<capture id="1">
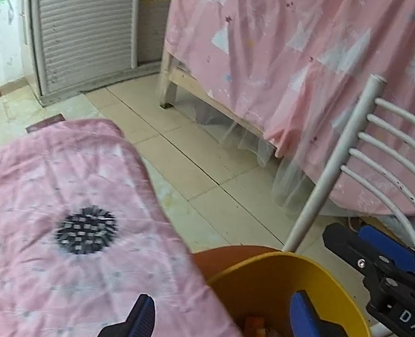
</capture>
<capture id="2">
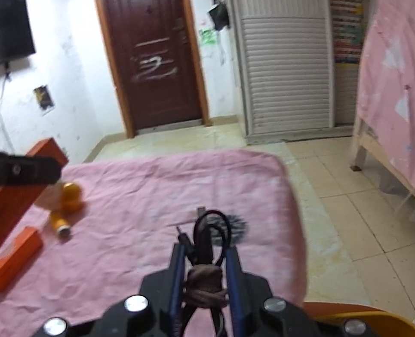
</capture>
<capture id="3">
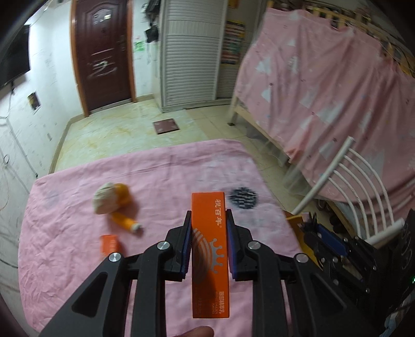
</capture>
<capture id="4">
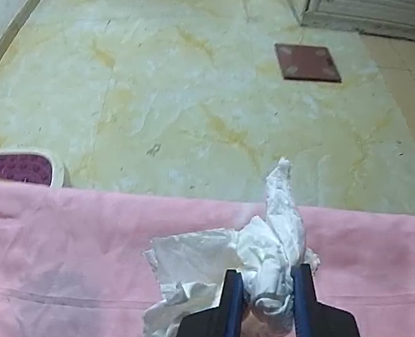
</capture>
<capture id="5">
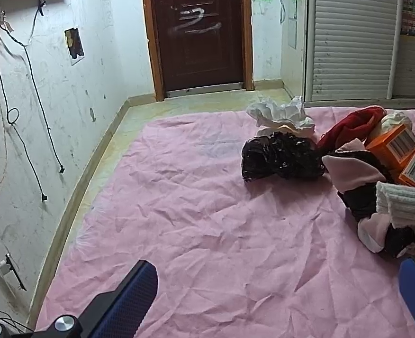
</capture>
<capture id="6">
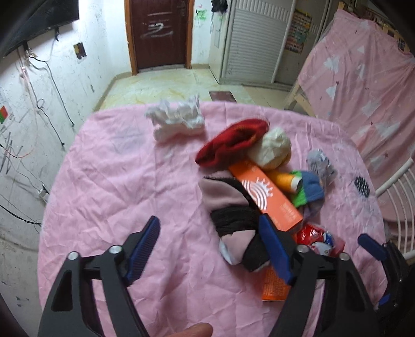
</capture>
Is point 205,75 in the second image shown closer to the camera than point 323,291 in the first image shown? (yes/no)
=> No.
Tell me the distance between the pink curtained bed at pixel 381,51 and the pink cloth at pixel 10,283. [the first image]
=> 1146 millimeters.
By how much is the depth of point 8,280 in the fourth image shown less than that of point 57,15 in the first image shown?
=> 1264 millimeters.
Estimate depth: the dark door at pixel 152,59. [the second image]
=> 2455 millimeters.
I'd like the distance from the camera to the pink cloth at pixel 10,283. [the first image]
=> 165 millimeters.
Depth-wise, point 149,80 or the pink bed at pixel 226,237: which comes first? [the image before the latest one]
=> The pink bed at pixel 226,237.
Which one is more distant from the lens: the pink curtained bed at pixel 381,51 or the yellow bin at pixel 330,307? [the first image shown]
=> The pink curtained bed.
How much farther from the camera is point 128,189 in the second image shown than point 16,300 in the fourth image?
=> 162 millimeters.
